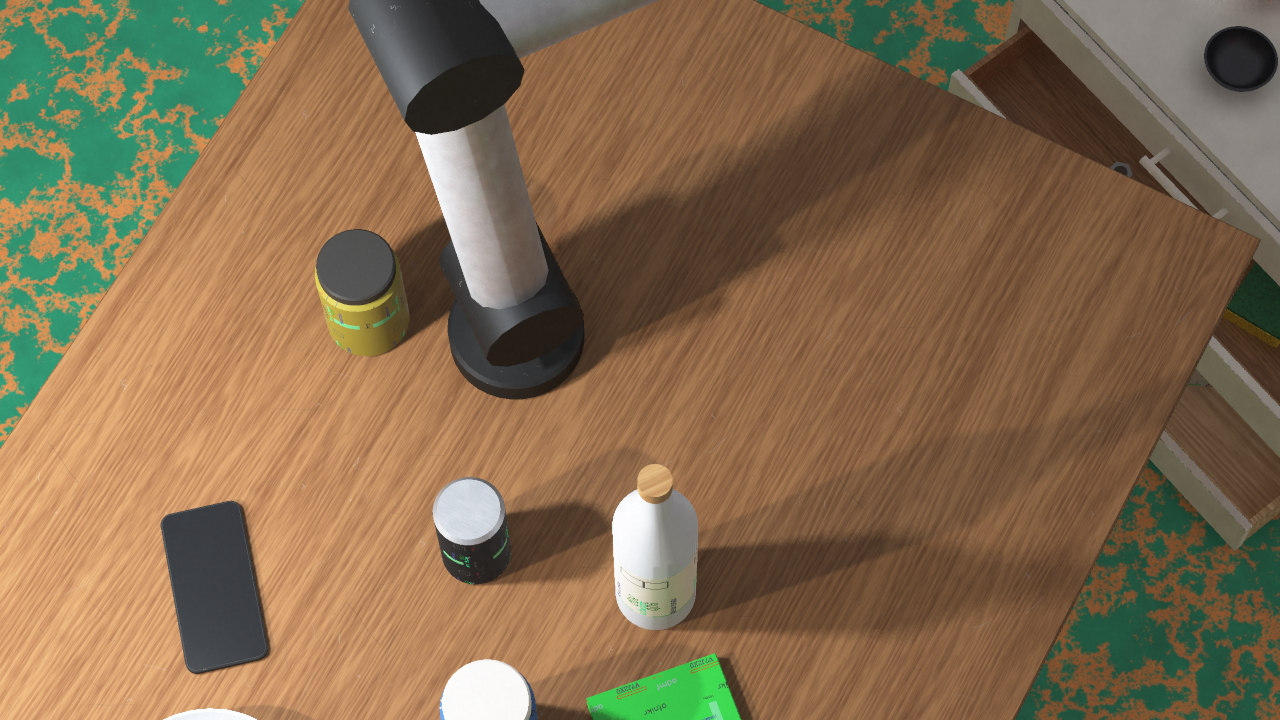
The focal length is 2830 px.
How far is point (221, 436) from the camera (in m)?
2.73
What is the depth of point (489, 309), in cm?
261.1
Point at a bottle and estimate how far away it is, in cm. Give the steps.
Location: (655, 552)
Edge pixels: (613, 547), (697, 547)
Size in pixels = 697 − 613 = 84 px
Physical size ≈ 7.4 cm
Depth = focal length × physical size ÷ size in pixels = 2830 × 7.4 ÷ 84 = 249.3 cm
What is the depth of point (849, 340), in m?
2.77
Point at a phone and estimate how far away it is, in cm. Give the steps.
Location: (214, 587)
Edge pixels: (198, 507), (228, 666)
Size in pixels = √((228 − 198)² + (666 − 507)²) = 162 px
Physical size ≈ 16.0 cm
Depth = focal length × physical size ÷ size in pixels = 2830 × 16.0 ÷ 162 = 279.5 cm
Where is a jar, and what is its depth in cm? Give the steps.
Location: (362, 292)
Edge pixels: (321, 300), (403, 284)
Size in pixels = √((403 − 321)² + (300 − 284)²) = 84 px
Physical size ≈ 7.8 cm
Depth = focal length × physical size ÷ size in pixels = 2830 × 7.8 ÷ 84 = 262.8 cm
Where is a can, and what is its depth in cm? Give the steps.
Location: (472, 530)
Edge pixels: (437, 536), (507, 524)
Size in pixels = √((507 − 437)² + (536 − 524)²) = 71 px
Physical size ≈ 6.4 cm
Depth = focal length × physical size ÷ size in pixels = 2830 × 6.4 ÷ 71 = 255.1 cm
